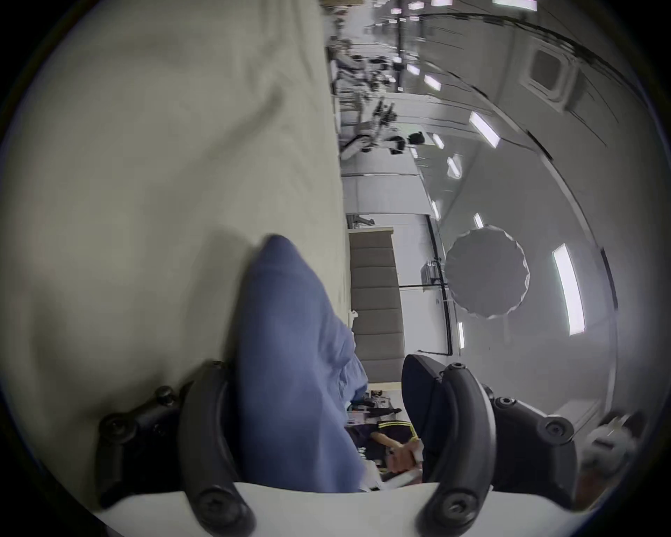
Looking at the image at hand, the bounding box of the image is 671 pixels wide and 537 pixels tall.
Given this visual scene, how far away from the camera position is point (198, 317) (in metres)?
0.082

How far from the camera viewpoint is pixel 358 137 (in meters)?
2.269

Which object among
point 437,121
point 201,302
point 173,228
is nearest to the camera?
point 173,228

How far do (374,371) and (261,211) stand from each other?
120.8 cm

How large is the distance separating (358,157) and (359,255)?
3.186 meters

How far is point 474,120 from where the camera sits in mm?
2930

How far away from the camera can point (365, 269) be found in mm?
1421

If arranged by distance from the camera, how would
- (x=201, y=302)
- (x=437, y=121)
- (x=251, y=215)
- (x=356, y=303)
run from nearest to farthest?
(x=201, y=302)
(x=251, y=215)
(x=356, y=303)
(x=437, y=121)

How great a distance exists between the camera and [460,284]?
1.543 metres

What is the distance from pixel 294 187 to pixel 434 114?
680.5 cm

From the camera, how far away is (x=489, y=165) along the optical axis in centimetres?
472.8

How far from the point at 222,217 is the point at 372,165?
410.6cm

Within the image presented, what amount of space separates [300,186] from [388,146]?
2558 millimetres

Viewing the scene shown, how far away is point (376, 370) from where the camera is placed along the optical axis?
1.112 metres

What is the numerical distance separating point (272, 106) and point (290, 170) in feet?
0.297

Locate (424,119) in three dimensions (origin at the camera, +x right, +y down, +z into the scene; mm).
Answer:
(2704, -4572, 4498)

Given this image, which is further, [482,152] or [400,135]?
[482,152]

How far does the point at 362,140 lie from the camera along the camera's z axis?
2.283m

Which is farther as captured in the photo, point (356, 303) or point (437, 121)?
point (437, 121)

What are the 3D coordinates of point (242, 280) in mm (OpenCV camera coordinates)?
(-64, 8, 127)

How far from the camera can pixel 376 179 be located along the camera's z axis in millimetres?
3398

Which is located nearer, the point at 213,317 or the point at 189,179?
the point at 189,179

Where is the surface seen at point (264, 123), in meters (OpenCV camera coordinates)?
(-0.063, -0.129, 0.138)
